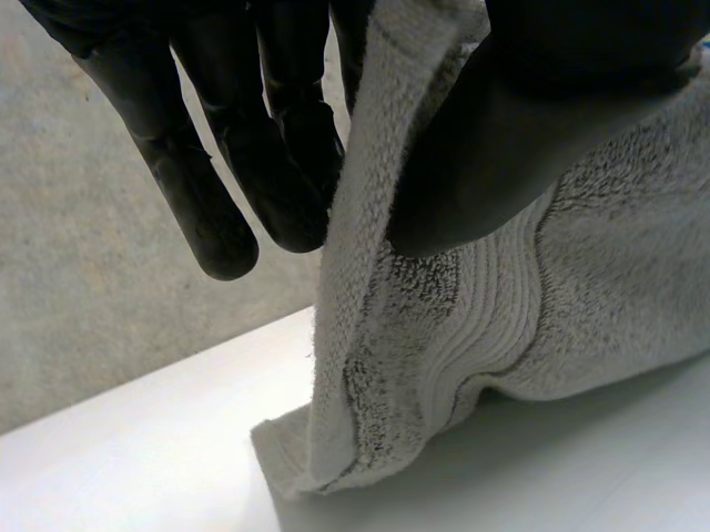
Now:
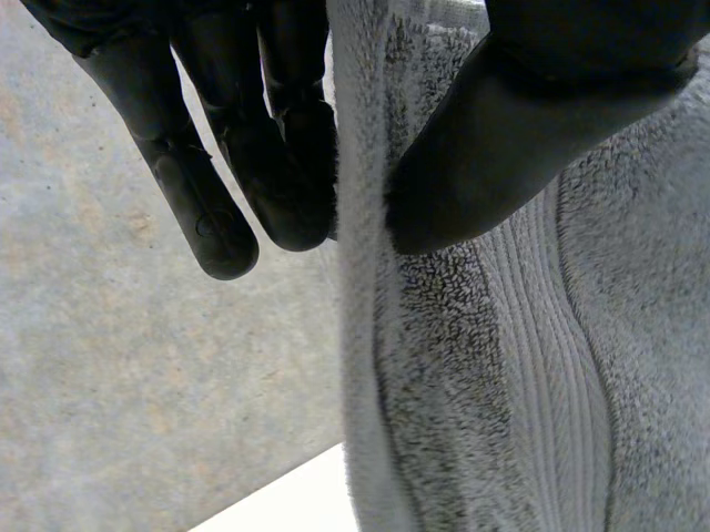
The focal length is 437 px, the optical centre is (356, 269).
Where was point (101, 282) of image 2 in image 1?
[31, 130]
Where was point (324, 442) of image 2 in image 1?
[264, 317]
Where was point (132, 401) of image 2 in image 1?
[69, 258]
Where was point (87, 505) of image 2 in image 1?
[24, 351]
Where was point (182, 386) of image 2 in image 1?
[122, 248]
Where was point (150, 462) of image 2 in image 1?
[88, 318]
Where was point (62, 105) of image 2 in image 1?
out of view
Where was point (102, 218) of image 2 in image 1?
[28, 58]
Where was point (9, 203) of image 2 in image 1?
out of view
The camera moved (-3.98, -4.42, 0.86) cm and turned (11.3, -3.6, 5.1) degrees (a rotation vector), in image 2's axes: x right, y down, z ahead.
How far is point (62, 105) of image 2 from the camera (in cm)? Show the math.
Match in image 1: out of view, so can't triangulate
Depth by eye ≈ 56.8 cm
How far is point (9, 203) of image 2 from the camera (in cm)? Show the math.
Match in image 1: out of view, so can't triangulate
Depth by eye ≈ 53.0 cm
